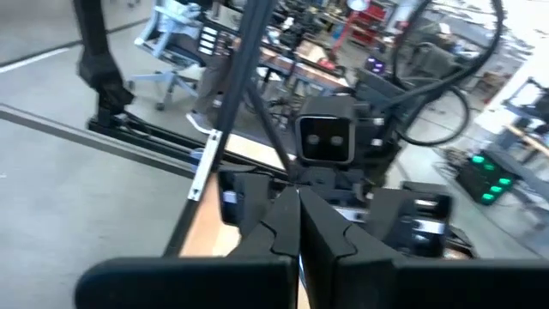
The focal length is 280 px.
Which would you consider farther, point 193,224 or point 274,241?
point 193,224

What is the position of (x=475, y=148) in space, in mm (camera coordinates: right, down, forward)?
(2577, -45, 3527)

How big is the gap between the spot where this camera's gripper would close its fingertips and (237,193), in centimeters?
13.1

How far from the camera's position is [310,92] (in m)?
2.601

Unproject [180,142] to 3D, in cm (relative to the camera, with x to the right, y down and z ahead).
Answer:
(-22.2, -2.3, 66.7)

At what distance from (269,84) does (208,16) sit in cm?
140.4

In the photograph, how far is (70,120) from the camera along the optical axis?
1.779 meters

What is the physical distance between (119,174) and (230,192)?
156.3 cm

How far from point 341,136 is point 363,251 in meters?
0.166

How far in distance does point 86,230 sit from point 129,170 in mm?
451

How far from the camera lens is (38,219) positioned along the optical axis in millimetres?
1211

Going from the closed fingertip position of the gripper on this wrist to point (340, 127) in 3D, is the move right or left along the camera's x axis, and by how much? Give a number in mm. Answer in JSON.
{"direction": "right", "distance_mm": 41}

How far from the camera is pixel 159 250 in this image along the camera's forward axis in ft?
4.259

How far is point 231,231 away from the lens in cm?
52.9

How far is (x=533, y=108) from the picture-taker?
3.204 m

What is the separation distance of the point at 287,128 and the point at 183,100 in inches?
38.58

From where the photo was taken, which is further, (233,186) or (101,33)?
(101,33)

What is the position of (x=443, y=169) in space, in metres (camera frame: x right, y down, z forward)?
(2.151, 0.215, 3.500)

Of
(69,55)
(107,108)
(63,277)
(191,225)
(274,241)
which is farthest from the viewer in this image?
(69,55)

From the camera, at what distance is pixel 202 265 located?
3.5 centimetres

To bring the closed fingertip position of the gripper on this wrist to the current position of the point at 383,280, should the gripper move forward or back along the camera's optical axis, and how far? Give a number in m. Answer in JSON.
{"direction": "back", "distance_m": 0.068}

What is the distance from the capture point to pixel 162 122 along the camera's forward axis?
6.981 ft

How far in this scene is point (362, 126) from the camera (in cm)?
22.0

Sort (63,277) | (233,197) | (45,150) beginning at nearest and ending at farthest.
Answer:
(233,197) < (63,277) < (45,150)

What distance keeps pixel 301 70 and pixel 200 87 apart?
871 millimetres

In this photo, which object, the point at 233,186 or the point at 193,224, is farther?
the point at 193,224

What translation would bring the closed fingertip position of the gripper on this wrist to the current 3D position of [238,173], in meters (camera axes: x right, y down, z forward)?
(-0.040, -0.001, 0.126)
